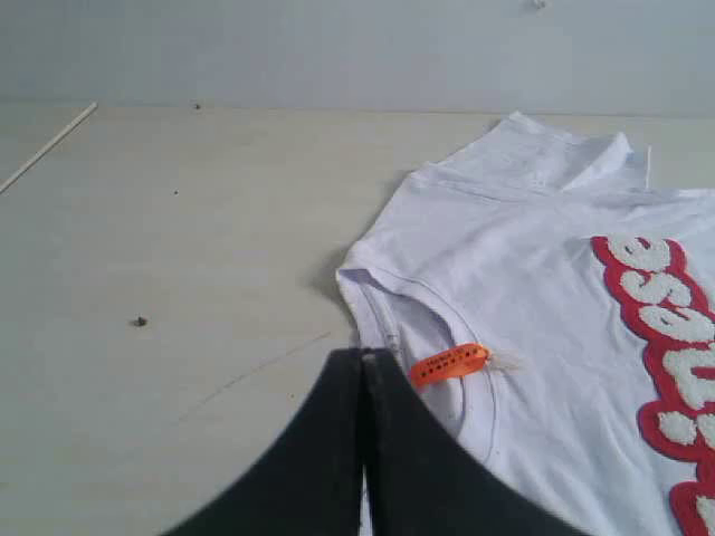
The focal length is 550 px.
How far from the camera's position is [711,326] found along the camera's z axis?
1.191 ft

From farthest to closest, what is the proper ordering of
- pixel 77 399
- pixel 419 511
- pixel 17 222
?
pixel 17 222
pixel 77 399
pixel 419 511

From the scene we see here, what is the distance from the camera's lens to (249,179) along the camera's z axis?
52.9 centimetres

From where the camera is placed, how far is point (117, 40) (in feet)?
2.037

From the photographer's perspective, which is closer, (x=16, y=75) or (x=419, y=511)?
(x=419, y=511)

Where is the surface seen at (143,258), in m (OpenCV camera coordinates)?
(-0.164, 0.012, 0.429)

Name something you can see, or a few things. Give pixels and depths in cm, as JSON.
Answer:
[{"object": "thin white stick", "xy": [50, 144], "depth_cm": 58.9}, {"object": "orange tag", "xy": [449, 364], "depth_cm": 32.1}]

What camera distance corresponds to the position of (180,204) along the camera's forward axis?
0.492 meters

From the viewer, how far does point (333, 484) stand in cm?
6.9

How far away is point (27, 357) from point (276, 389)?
159mm

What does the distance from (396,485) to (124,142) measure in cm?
60.0

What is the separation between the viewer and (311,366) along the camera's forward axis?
339 mm

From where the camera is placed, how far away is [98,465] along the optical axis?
28.7 centimetres

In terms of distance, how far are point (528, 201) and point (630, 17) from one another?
0.258 metres

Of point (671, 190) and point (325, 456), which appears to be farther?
point (671, 190)

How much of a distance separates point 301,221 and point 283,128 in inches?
7.59

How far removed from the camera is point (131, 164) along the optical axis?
1.812 ft

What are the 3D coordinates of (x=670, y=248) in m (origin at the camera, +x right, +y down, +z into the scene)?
(0.243, 0.004, 0.427)
